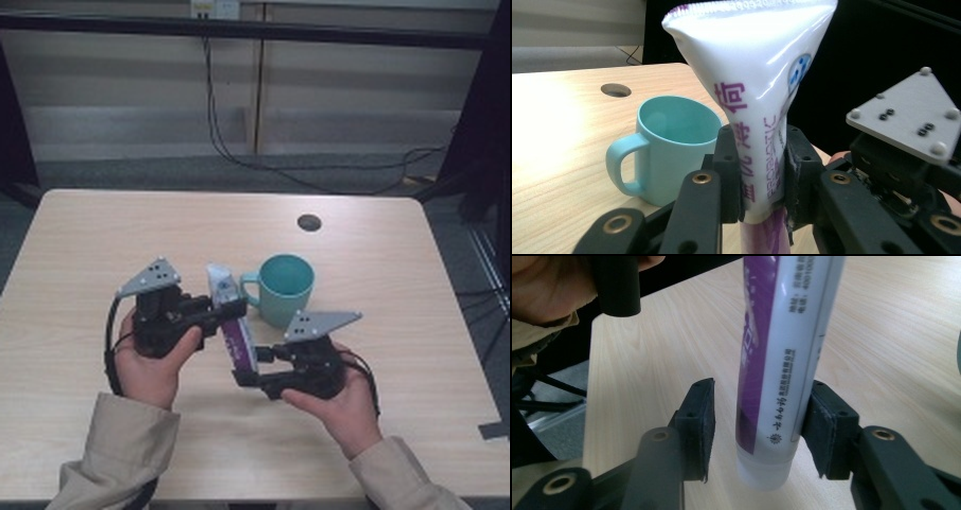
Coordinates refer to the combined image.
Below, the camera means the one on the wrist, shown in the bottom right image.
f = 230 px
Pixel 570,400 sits 51.4 inches from the camera.
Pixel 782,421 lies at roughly 3.2 inches from the camera.
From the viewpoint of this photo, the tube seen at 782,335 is 2.6 inches away.
